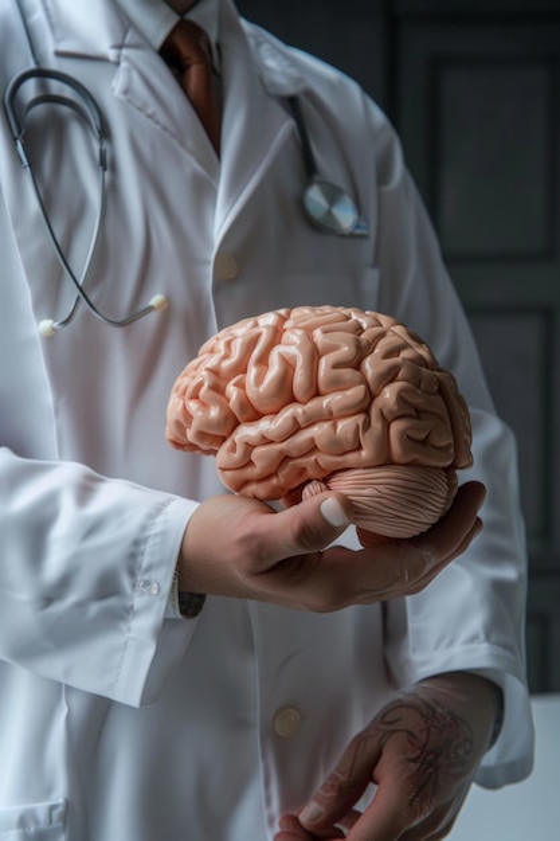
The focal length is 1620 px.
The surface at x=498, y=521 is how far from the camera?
about 120.7 cm

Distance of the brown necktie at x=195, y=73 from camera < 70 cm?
no

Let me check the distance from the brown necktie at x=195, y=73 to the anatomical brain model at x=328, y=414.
about 32.8 cm

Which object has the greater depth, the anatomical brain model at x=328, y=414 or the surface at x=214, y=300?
the surface at x=214, y=300

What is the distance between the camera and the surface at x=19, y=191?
about 105.7 cm

